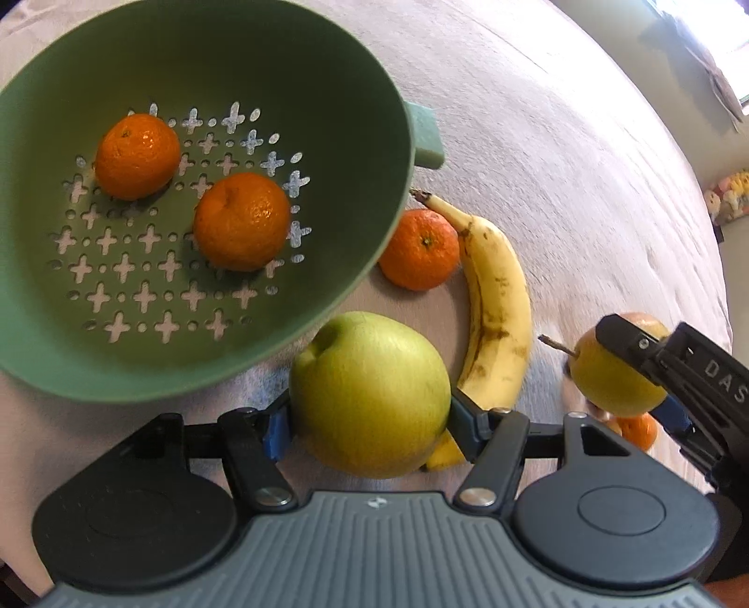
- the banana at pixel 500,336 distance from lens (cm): 18.6
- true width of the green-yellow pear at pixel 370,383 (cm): 6.0
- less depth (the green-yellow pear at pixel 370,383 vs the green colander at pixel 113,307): green-yellow pear
